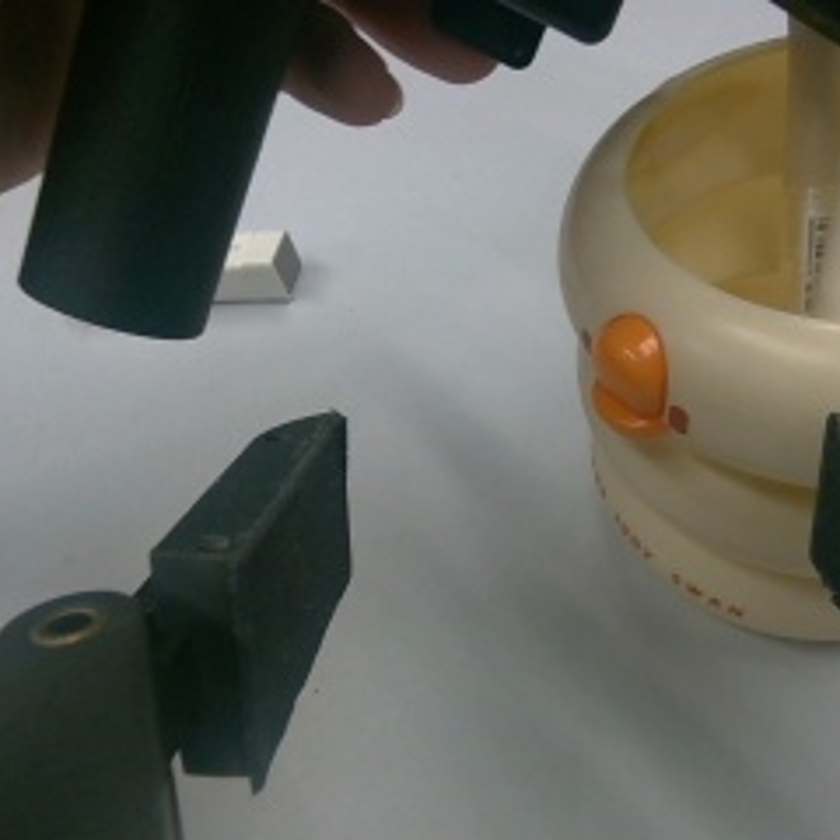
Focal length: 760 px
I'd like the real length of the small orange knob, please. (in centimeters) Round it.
2
